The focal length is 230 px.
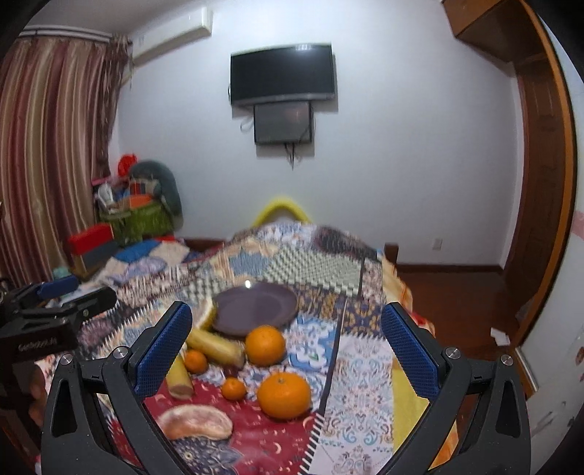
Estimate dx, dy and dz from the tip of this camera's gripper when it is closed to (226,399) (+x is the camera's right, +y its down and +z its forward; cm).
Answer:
(-8.2, 17.5, 11.5)

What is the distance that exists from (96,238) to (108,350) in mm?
993

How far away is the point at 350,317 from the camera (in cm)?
43.2

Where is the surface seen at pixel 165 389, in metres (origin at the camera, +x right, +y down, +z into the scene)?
(-0.174, 0.213, 0.242)

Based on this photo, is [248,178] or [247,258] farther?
[248,178]

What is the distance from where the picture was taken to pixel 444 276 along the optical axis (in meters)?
1.551

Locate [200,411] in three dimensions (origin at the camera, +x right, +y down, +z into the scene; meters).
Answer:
(-0.103, 0.204, 0.203)

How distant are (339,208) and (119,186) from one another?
6.156 ft

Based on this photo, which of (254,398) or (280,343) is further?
(280,343)

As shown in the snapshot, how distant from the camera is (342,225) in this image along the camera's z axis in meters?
1.632

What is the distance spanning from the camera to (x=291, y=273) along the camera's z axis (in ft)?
2.027

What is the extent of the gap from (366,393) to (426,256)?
1692mm

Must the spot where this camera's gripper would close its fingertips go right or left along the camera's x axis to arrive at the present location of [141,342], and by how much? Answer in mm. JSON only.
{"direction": "left", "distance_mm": 59}

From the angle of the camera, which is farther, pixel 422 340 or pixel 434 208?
pixel 434 208

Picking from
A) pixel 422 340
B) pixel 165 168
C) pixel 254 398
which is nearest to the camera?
pixel 422 340

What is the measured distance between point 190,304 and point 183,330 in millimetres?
408

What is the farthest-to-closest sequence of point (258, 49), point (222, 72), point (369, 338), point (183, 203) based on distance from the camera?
point (183, 203) → point (222, 72) → point (258, 49) → point (369, 338)

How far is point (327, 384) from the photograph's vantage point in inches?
10.91

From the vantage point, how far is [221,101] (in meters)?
1.427

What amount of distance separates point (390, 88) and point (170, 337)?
173.6 cm

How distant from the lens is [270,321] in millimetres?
409

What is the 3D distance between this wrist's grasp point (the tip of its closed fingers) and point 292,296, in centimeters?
35.0

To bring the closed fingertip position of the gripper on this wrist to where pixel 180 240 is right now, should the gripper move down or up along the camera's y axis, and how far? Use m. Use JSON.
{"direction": "up", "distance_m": 0.049}

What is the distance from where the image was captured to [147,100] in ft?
4.884

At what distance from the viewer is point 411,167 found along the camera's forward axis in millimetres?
1361

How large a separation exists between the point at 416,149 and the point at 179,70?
6.588 ft

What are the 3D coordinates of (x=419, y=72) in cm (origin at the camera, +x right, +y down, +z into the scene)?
(96.5, -122.3, 106.1)
